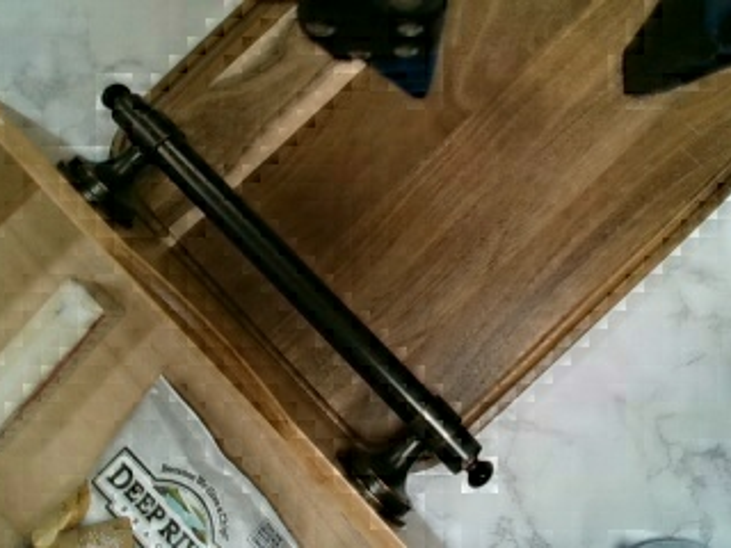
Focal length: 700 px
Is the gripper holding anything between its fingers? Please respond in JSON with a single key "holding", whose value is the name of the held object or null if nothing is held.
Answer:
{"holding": null}
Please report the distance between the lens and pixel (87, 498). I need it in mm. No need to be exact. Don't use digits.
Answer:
Three hundred ninety-eight millimetres
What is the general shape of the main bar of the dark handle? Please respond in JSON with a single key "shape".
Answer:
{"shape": "cylindrical"}
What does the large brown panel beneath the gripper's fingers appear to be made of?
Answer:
The panel appears to be made of wood.
